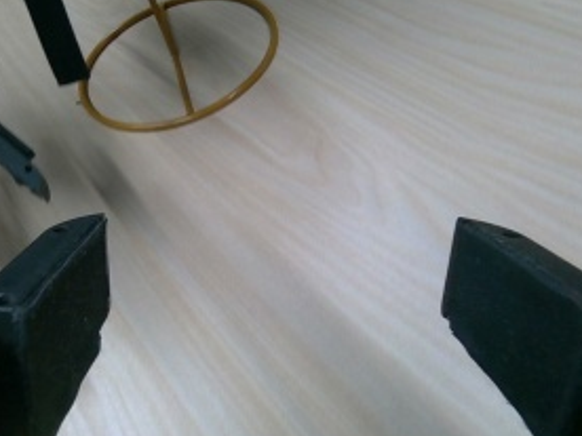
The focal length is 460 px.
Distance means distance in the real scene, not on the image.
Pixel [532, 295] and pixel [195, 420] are 160 mm apart.
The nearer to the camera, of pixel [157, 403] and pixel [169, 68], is pixel [157, 403].
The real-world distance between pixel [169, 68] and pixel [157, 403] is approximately 240 mm.
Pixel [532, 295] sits 79 mm from the camera.
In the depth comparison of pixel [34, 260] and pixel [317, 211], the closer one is pixel [34, 260].
